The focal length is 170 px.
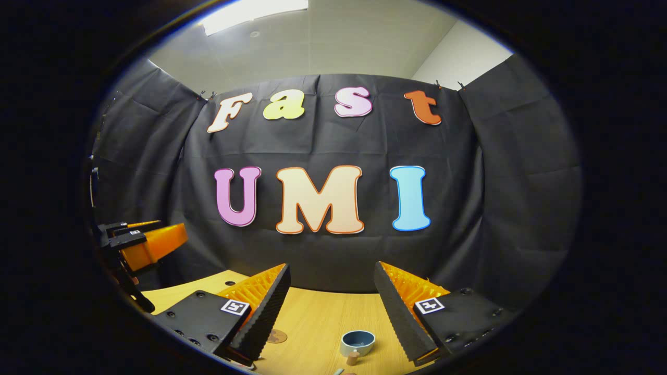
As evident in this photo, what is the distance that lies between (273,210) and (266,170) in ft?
0.67

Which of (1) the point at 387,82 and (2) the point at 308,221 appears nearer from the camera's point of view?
(2) the point at 308,221

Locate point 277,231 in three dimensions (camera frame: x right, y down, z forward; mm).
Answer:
(-238, 190, 670)

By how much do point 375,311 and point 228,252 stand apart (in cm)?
72.0

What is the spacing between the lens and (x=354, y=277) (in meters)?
0.63

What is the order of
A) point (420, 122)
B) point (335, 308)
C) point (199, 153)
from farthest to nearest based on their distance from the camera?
point (420, 122)
point (199, 153)
point (335, 308)

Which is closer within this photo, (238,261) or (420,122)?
(238,261)

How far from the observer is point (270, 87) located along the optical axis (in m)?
0.80

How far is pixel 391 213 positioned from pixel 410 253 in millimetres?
220

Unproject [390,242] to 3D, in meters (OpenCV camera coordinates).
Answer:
(0.230, 0.234, 0.625)

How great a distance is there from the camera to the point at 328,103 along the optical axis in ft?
2.66

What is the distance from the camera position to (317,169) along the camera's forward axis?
2.333 ft

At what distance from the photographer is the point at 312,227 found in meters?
0.66

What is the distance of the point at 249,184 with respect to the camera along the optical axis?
66.9 cm

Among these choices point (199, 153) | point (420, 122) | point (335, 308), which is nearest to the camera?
point (335, 308)

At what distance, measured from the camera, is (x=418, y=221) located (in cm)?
62.7

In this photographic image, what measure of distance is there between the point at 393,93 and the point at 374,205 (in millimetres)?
801

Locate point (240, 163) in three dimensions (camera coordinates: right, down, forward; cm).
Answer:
(-43.2, -15.0, 68.6)

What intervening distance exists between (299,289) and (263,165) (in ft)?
2.18

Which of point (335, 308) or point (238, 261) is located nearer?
point (335, 308)

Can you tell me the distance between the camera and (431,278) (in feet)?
1.96

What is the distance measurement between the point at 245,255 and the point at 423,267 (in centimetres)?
82.4

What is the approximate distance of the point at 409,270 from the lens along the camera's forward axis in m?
0.60
